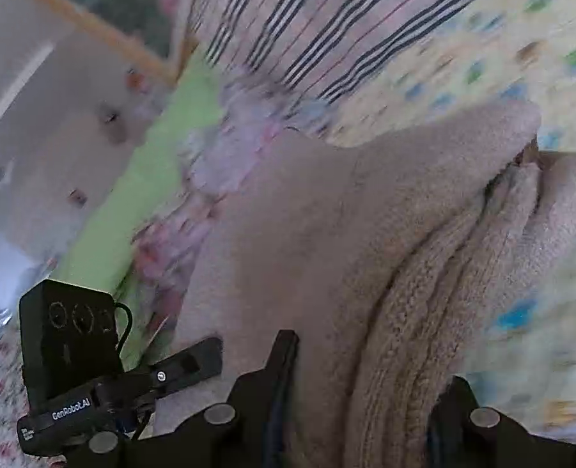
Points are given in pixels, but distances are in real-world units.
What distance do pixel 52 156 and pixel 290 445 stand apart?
3245mm

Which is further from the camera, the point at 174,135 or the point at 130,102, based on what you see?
the point at 130,102

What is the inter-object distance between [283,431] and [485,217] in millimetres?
79

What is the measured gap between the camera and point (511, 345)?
0.174 m

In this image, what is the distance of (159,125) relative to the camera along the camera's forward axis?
2.712 ft

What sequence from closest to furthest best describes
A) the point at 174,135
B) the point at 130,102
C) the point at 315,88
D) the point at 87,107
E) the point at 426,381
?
1. the point at 426,381
2. the point at 315,88
3. the point at 174,135
4. the point at 130,102
5. the point at 87,107

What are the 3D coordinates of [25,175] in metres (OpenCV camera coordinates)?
(-2.083, -0.454, 2.575)

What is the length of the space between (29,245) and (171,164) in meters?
2.699

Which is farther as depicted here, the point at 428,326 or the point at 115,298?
the point at 115,298

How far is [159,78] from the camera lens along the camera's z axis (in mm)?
1570

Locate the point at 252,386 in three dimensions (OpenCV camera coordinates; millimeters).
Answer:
(-10, 39, 96)

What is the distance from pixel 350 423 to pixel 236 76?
0.775m

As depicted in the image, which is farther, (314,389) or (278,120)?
(278,120)

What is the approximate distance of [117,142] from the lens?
2.822m

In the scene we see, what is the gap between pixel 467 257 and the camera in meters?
0.095

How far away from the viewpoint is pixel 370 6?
43.9 cm

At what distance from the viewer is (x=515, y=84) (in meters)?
0.252

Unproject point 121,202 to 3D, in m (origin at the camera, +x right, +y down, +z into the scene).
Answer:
(-0.330, -0.061, 0.728)

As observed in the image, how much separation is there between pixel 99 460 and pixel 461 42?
0.421 metres

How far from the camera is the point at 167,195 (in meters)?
0.710

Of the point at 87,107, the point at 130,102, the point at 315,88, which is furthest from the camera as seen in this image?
the point at 87,107

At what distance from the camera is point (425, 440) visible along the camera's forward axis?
7.8 centimetres

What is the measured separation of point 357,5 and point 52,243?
3.042 meters
